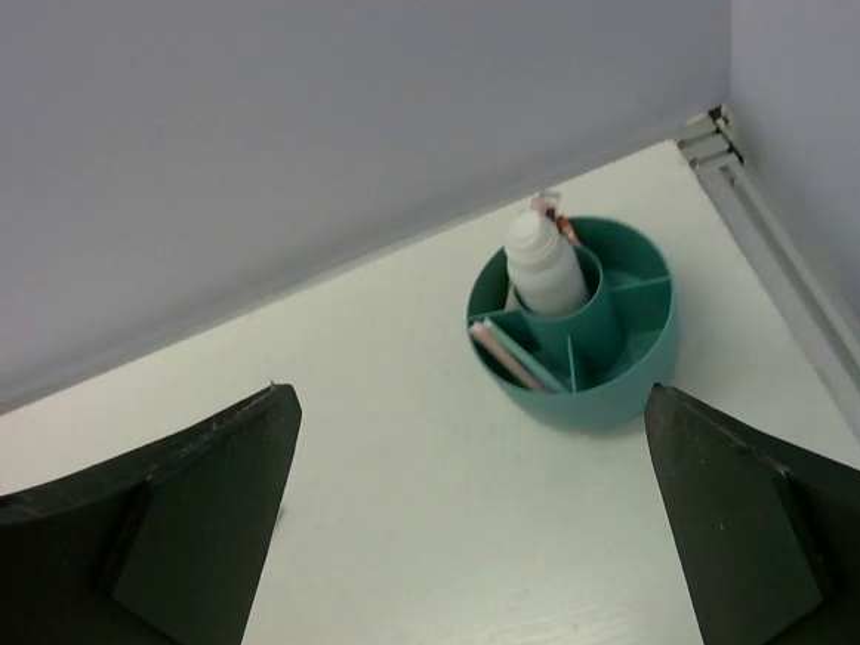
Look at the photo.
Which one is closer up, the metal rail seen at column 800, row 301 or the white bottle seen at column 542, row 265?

the white bottle

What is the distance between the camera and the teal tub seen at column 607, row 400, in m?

0.381 m

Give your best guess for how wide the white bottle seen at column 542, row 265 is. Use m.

0.044 m

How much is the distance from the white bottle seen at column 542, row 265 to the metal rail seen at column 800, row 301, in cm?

24.5 cm

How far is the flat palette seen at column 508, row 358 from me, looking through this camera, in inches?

16.4 in

